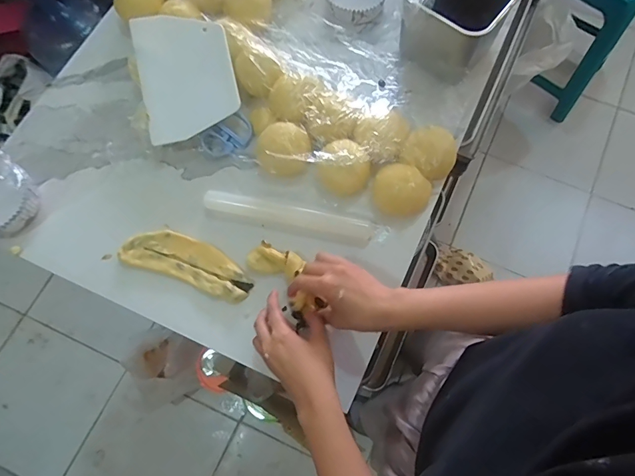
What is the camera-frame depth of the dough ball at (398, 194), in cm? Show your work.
Edges: (371, 190), (432, 190)
True size across the line of sight ≈ 8.2 cm
Size in the image = 432 - 371 = 61 px
Focal length ≈ 400 px
Distance = focal length × true size / size in the image = 400 × 8.2 / 61 = 53.8 cm
